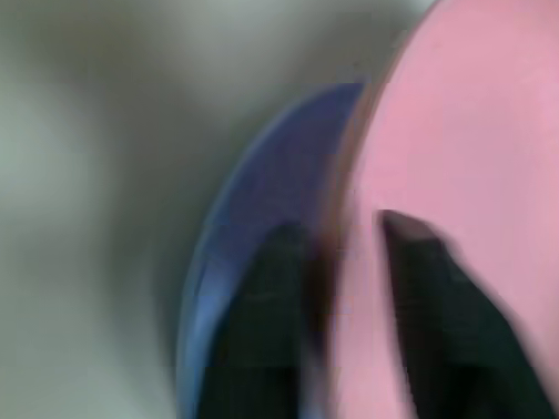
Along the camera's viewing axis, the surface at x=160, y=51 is 13.7 centimeters out.
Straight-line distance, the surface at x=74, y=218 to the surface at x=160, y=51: 5.8 centimeters.
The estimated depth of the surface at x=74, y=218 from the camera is 11.8 centimeters.
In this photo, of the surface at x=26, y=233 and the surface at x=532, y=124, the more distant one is the surface at x=532, y=124.
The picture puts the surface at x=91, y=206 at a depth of 12.1 centimeters.
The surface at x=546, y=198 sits 18.4 centimeters from the camera.
